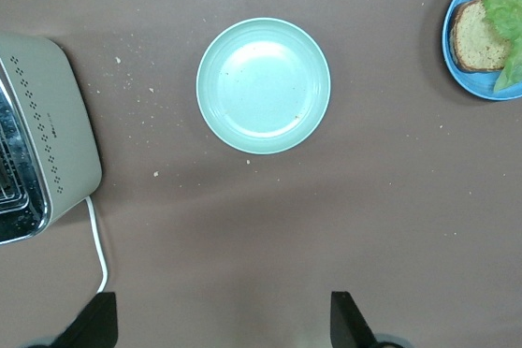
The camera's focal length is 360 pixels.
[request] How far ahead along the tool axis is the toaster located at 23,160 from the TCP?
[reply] The toaster located at 23,160: 24.1 cm.
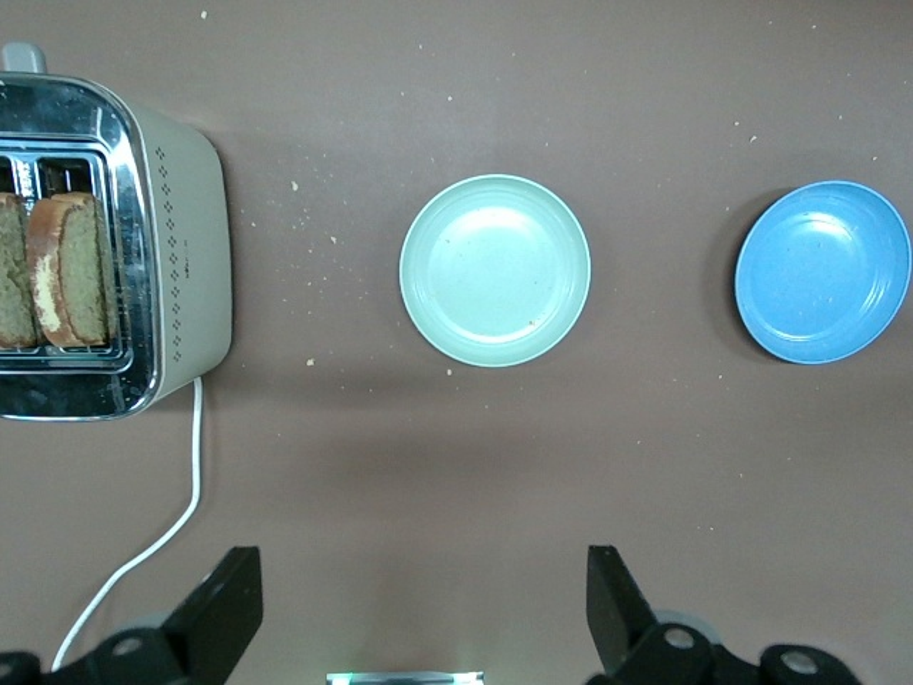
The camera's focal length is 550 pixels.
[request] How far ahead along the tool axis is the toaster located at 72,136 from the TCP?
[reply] The toaster located at 72,136: 23.0 cm.
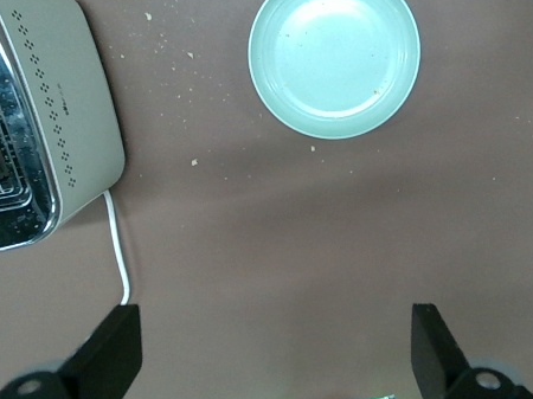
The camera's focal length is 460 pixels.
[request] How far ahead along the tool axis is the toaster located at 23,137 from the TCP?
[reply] The toaster located at 23,137: 23.1 cm.
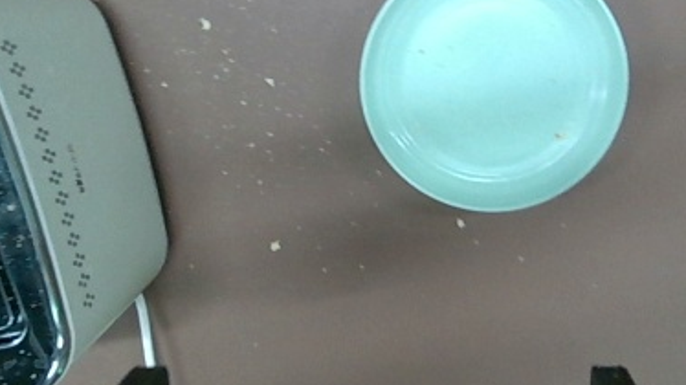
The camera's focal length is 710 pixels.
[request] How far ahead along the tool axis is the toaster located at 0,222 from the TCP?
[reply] The toaster located at 0,222: 21.9 cm.
